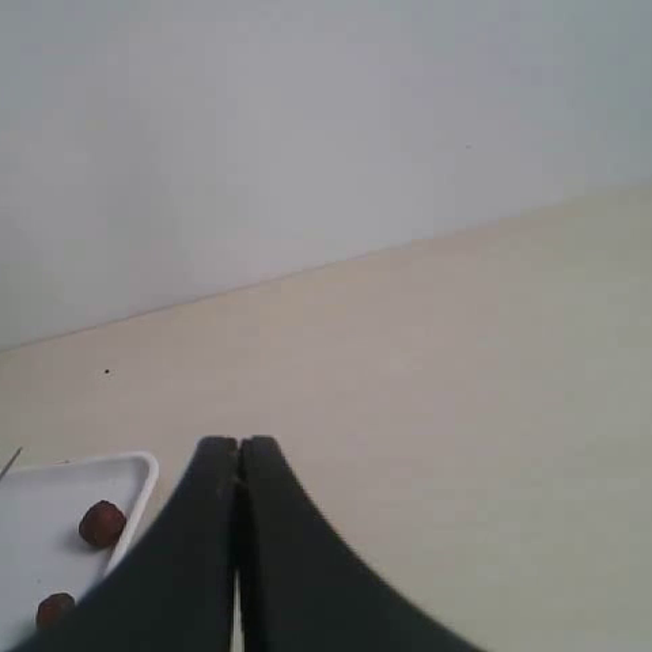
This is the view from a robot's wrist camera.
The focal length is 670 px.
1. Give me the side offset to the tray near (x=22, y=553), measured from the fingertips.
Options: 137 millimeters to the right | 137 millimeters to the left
137 millimeters to the left
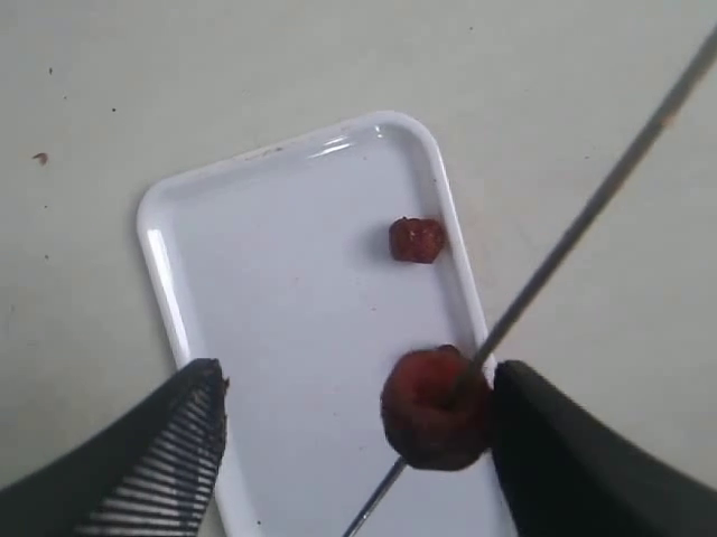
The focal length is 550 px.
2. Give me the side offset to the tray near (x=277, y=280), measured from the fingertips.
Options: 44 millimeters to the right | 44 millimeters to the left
44 millimeters to the left
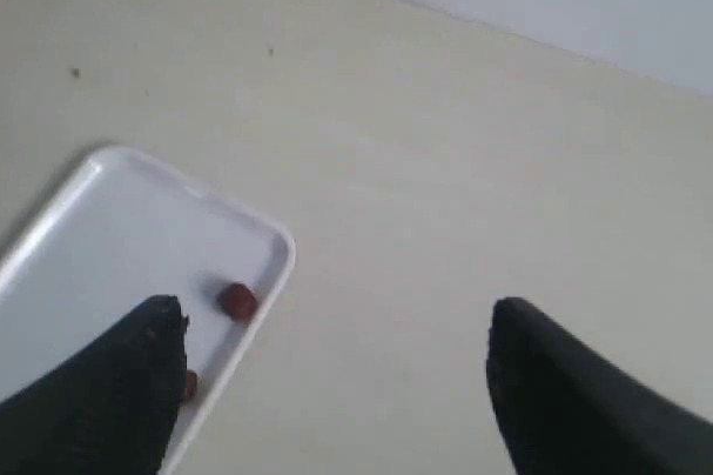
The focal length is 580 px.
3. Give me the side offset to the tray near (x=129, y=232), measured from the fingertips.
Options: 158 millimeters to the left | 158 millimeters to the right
158 millimeters to the left
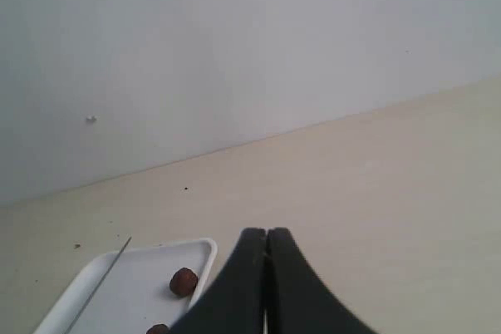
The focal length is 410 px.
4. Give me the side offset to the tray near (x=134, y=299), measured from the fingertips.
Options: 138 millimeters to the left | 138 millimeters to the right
138 millimeters to the left
